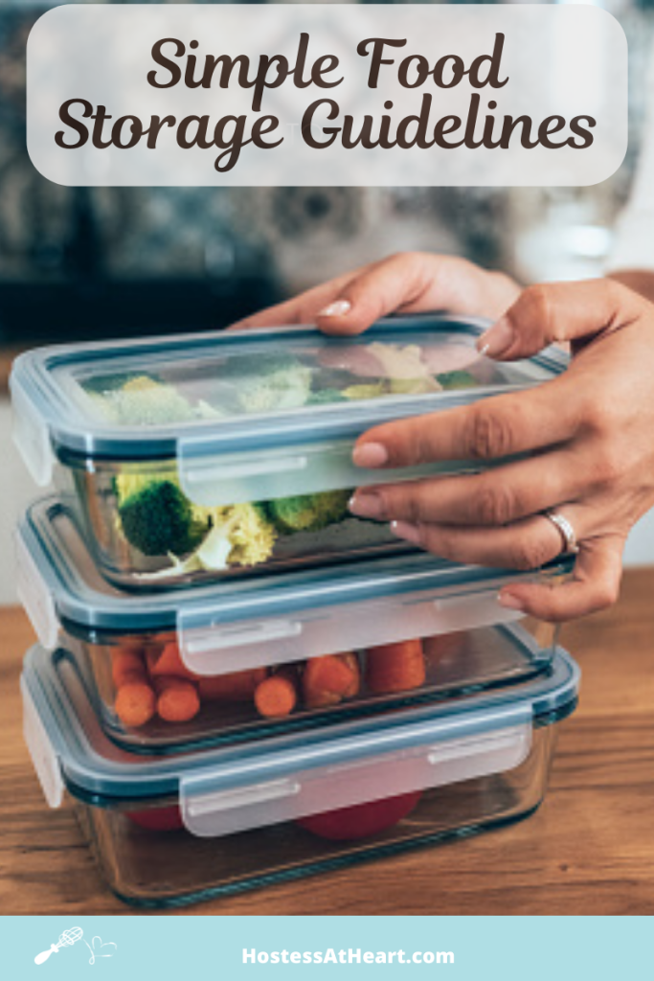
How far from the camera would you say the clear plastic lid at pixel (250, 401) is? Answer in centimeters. Looks like 61.8 cm.
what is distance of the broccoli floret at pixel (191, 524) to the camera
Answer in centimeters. Approximately 58.7 cm.
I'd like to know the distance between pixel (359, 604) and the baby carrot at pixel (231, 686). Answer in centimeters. It comes to 5.9 cm.
